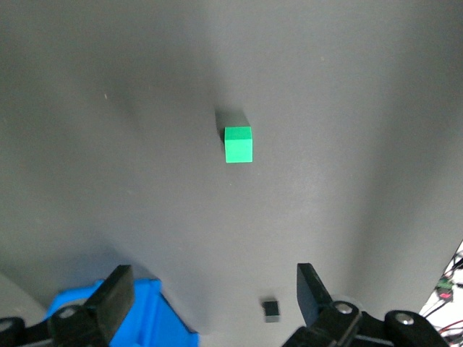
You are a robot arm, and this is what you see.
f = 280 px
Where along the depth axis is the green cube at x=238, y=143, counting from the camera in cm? about 35.4cm
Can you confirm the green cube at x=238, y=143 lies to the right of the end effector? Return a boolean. true
